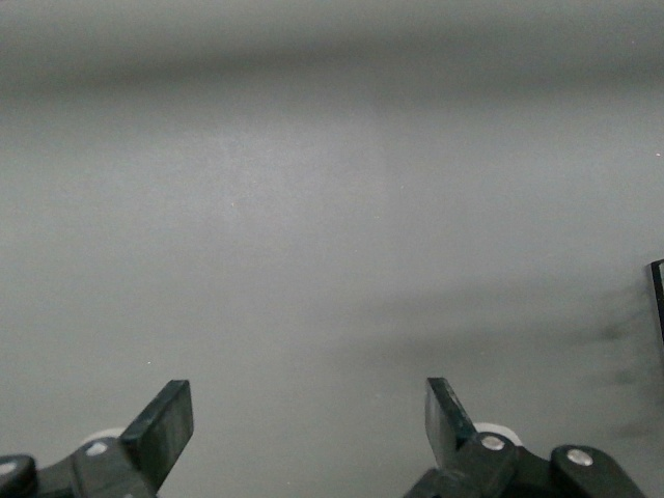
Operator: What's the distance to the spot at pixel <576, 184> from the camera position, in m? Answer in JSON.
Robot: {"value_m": 0.539}
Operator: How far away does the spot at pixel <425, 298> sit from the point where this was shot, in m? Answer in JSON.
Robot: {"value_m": 0.552}
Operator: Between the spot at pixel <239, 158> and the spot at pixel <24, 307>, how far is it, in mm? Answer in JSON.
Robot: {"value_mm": 365}
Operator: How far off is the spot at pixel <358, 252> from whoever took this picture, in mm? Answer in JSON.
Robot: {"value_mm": 547}
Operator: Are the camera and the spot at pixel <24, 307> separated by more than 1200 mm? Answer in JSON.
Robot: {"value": false}
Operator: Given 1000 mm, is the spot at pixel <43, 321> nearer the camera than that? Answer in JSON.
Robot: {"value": true}
